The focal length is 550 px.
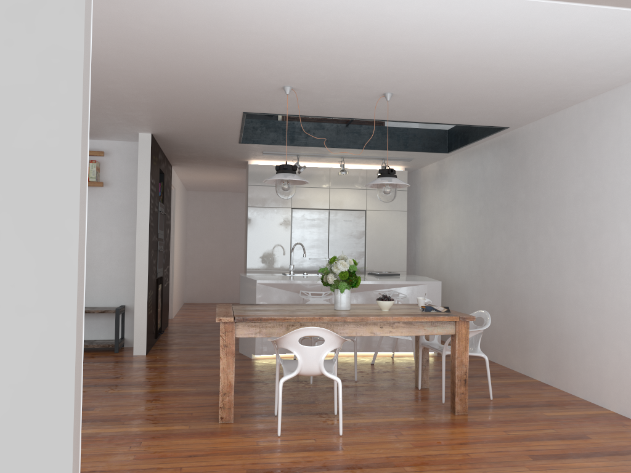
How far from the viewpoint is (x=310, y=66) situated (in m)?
3.86

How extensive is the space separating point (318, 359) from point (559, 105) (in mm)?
3101

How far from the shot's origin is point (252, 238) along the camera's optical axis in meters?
7.88

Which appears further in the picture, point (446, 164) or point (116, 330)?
point (446, 164)

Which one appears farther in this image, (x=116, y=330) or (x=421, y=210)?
(x=421, y=210)

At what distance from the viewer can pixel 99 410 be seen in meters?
4.03

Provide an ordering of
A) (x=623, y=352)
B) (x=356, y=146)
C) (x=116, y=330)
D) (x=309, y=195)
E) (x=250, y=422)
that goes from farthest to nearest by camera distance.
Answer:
(x=309, y=195) > (x=356, y=146) > (x=116, y=330) > (x=623, y=352) > (x=250, y=422)

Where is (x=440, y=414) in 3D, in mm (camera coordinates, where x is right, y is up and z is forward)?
(926, -1323, 4053)

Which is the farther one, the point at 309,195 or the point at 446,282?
the point at 309,195

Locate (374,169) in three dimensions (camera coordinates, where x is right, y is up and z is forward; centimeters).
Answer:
(88, 100, 820)

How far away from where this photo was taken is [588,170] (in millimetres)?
4556

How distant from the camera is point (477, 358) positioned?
20.5ft

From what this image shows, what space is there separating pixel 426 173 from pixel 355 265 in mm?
4246

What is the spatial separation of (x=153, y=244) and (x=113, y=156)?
120 cm

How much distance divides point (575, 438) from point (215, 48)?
136 inches

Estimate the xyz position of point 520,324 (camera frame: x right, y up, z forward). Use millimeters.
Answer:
(2079, -891, 5544)

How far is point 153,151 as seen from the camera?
20.8 feet

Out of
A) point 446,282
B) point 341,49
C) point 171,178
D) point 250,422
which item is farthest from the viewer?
point 171,178

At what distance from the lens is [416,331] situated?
4.03m

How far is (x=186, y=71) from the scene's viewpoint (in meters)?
4.01

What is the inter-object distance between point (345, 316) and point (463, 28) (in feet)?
6.66

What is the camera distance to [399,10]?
9.69ft

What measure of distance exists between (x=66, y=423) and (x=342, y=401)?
112 inches
